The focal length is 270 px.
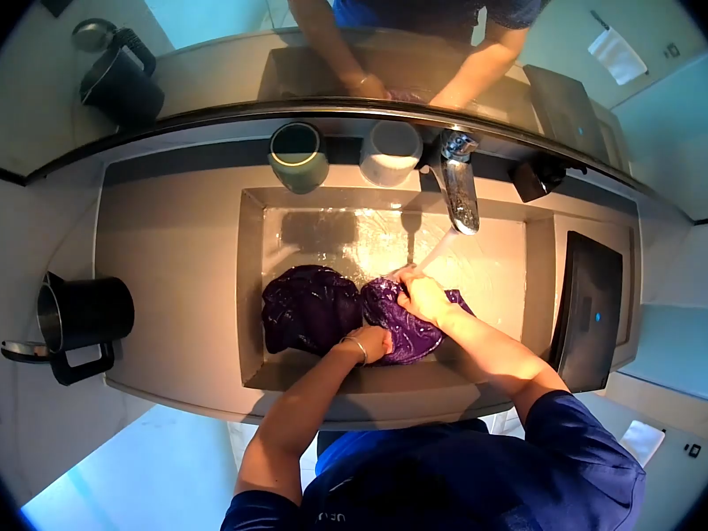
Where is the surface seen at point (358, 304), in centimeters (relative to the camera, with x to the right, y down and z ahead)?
(0.9, 7.8, 53.5)

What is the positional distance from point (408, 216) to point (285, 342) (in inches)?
14.09

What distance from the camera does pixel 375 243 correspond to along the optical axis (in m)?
0.543

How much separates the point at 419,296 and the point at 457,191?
0.221 m

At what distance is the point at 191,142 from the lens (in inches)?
14.11

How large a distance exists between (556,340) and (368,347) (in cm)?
39.3

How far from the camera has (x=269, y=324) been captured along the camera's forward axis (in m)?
0.513

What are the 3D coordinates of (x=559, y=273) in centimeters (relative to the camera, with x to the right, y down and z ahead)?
(42.8, 1.7, 44.9)

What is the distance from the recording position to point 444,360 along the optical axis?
20.94 inches

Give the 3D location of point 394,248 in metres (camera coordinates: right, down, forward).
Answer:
(0.082, -0.034, 0.548)

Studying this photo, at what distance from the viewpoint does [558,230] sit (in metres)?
0.452

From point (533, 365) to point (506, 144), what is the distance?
1.232 ft

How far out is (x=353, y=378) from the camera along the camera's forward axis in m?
0.466

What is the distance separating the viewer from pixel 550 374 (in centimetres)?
27.4

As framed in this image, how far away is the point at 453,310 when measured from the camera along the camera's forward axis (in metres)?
0.442

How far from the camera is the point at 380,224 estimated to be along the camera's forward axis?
545 millimetres

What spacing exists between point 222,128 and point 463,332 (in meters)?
0.501
